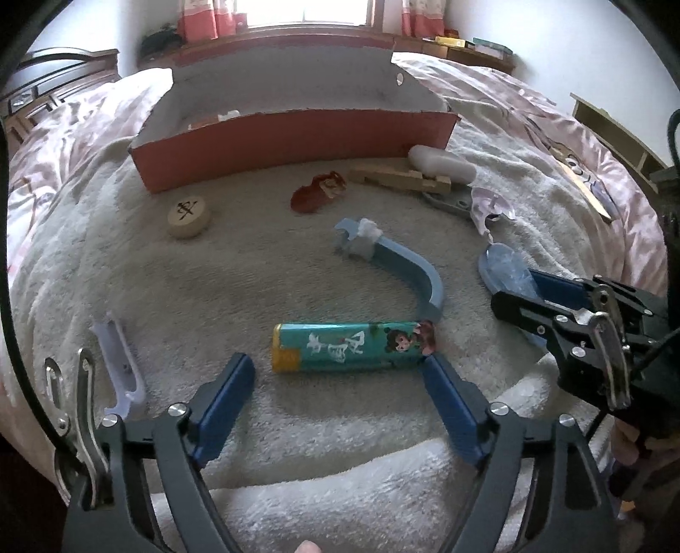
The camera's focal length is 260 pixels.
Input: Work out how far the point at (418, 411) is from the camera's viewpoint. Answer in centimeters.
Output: ~11.1 centimeters.
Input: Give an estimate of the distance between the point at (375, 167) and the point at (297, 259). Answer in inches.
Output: ~3.7 inches.
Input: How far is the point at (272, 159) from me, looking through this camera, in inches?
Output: ~7.2 inches.
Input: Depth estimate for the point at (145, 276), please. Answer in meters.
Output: ~0.131 meters.
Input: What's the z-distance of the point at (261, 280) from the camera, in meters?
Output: ~0.139 meters.
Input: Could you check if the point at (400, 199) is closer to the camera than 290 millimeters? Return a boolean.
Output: True
